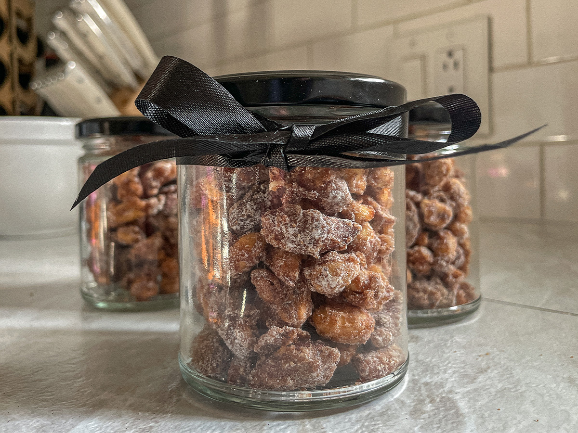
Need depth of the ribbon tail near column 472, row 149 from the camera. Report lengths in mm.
278 millimetres from the camera.
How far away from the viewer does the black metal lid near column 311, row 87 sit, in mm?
Maybe 257 millimetres.
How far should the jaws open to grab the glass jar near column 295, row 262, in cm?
7.4 centimetres wide.
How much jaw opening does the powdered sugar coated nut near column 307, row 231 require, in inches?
Approximately 0.5 inches.
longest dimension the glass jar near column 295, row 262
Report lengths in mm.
It's 112 millimetres long.
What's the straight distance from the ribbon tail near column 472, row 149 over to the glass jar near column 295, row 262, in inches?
Somewhere around 2.9 inches.
